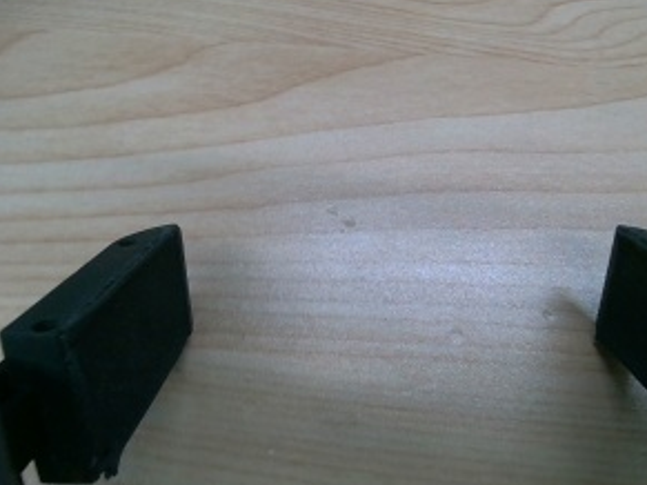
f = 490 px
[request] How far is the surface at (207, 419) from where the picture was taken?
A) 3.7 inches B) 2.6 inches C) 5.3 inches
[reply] A)
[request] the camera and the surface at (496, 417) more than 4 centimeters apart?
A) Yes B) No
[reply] A)
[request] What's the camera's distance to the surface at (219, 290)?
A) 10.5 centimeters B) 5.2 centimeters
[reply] A)
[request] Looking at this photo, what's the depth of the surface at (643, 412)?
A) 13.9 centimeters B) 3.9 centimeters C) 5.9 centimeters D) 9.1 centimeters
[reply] D)
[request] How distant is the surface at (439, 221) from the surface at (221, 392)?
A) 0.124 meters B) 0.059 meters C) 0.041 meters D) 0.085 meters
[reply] B)
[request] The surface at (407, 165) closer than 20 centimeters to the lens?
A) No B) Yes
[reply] B)
